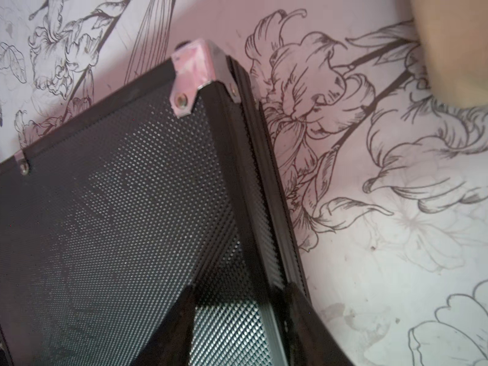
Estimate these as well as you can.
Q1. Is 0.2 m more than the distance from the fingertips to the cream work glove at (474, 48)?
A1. Yes.

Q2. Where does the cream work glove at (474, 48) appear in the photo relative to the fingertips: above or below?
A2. Above.

